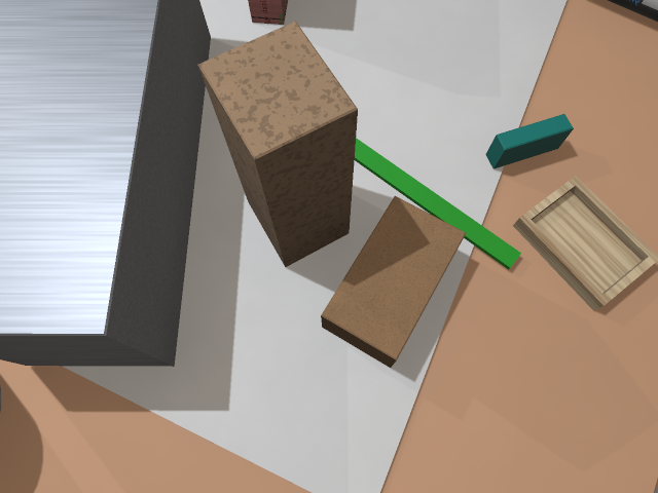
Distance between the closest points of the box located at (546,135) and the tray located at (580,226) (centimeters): 2.6 cm
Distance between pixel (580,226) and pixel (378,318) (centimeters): 15.7 cm
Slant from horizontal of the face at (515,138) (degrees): 0 deg
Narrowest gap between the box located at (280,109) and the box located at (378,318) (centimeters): 1.7 cm
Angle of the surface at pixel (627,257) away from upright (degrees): 89 deg
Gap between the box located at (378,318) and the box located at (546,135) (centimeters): 6.9 cm
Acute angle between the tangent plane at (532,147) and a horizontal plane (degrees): 90 deg
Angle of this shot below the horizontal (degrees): 69 deg
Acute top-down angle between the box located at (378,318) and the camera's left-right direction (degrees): 59 deg
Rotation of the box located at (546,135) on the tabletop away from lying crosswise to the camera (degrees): 19 deg
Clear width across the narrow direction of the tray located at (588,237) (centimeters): 4.1 cm
